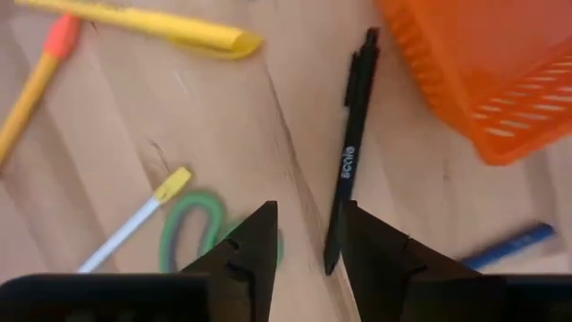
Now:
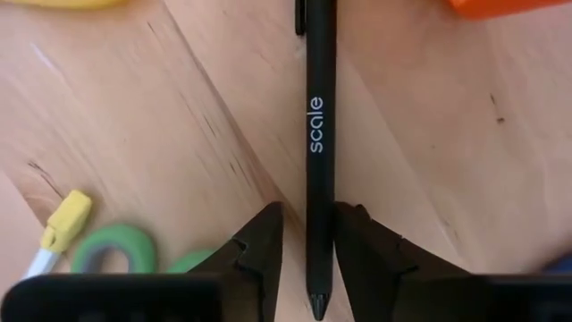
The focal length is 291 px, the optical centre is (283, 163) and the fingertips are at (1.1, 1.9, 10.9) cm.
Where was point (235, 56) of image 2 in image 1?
[303, 108]
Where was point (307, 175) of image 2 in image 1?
[336, 190]
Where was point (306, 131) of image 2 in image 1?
[339, 163]
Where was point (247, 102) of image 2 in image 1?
[304, 137]
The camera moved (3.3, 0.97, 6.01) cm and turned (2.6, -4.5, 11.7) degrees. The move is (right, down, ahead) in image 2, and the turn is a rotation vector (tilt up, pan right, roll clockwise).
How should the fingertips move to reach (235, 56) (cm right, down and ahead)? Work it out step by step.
Match in image 1: (303, 108)
Lens distortion: small
Corrected for the turn = (303, 108) rotated by (-2.6, 4.5, -11.7) degrees = (315, 116)
Shift in x = 315 − 235 = 80 px
Pixels from centre = 315 − 283 = 32 px
Depth = (focal length × move right − pixels from centre × move ahead) ÷ shift = (291 × 3.3 − 32 × 6.01) ÷ 80 = (960.3 − 192.32) ÷ 80 = 767.98 ÷ 80 = 9.6 cm
Right of the camera = (x − centre x) × depth ÷ focal length = (235 − 283) × 9.6 ÷ 291 = -1.6 cm
Down from the camera = (y − centre y) × depth ÷ focal length = (56 − 163) × 9.6 ÷ 291 = -3.5 cm
From the fingertips = (right, down, depth) − fingertips = (-1.6, -3.5, 9.6) − (1.1, 1.9, 10.9) = (-2.7, -5.4, -1.3) cm
Between the fingers? no
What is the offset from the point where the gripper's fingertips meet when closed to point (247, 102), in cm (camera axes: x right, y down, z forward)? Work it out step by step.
Match in image 1: (304, 137)
Lens distortion: small
Corrected for the turn = (304, 137) rotated by (-2.6, 4.5, -11.7) degrees = (322, 144)
Shift in x = 322 − 247 = 75 px
Pixels from centre = 322 − 283 = 39 px
Depth = (focal length × move right − pixels from centre × move ahead) ÷ shift = (291 × 3.3 − 39 × 6.01) ÷ 75 = (960.3 − 234.39) ÷ 75 = 725.91 ÷ 75 = 9.7 cm
Right of the camera = (x − centre x) × depth ÷ focal length = (247 − 283) × 9.7 ÷ 291 = -1.2 cm
Down from the camera = (y − centre y) × depth ÷ focal length = (102 − 163) × 9.7 ÷ 291 = -2.0 cm
From the fingertips = (right, down, depth) − fingertips = (-1.2, -2.0, 9.7) − (1.1, 1.9, 10.9) = (-2.3, -3.9, -1.2) cm
Between the fingers? no
